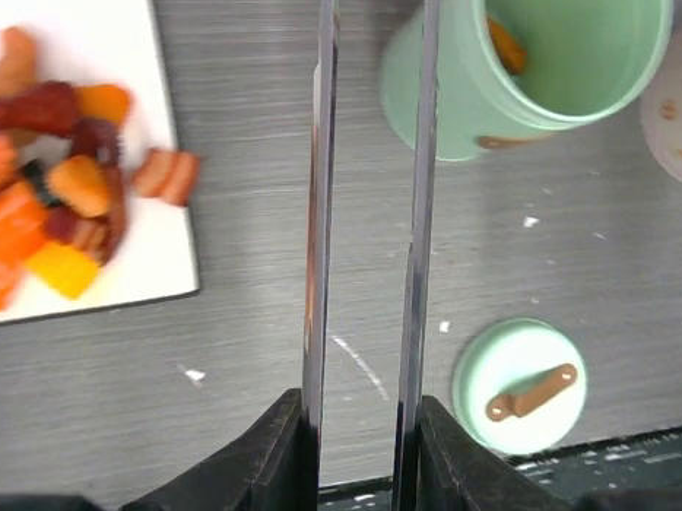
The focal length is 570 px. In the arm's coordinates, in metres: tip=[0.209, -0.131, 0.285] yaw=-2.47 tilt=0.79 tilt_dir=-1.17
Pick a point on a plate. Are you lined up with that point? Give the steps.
Plate: pixel (72, 29)
Spot straight below the gripper: (259, 314)
Error right in the picture ≈ -0.110 m
Error up in the picture ≈ 0.175 m
Picture right, in the arm's axes = (cos(yaw), sin(yaw)) = (cos(-2.47), sin(-2.47)) = (-0.783, -0.622)
Picture up, in the arm's axes = (-sin(yaw), cos(yaw)) = (0.622, -0.783)
Move = error right · picture right + error up · picture up = -0.110 · (-0.783, -0.622) + 0.175 · (0.622, -0.783) = (0.195, -0.069) m
New position = tip + move = (0.209, -0.131) + (0.195, -0.069) = (0.404, -0.200) m
Distance to move = √(0.195² + (-0.069)²) = 0.207 m
Lined up (within 0.02 m)? 0.207 ≥ 0.02, so no
